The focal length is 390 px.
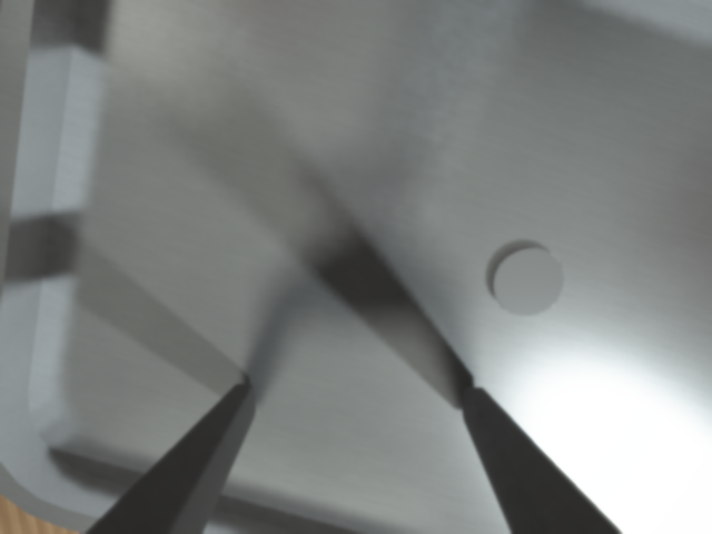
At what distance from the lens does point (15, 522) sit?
0.453 ft

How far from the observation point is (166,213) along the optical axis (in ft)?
0.361

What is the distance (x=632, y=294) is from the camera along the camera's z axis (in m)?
0.112

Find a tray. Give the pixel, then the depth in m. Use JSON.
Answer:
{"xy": [355, 253], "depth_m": 0.111}

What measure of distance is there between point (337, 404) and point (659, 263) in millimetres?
102

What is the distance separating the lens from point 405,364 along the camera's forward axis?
0.118 metres

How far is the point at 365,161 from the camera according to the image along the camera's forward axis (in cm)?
10.6

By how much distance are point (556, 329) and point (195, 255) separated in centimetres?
10.8

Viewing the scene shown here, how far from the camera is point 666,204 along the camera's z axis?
10.6cm

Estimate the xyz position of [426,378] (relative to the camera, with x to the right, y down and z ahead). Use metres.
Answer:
(0.022, 0.034, 0.119)

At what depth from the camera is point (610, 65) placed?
0.099 m

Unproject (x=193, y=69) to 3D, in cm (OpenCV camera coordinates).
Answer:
(-4.3, -5.2, 10.2)

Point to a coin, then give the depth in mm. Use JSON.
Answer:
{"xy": [527, 282], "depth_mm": 110}

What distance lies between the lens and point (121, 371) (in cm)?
12.1
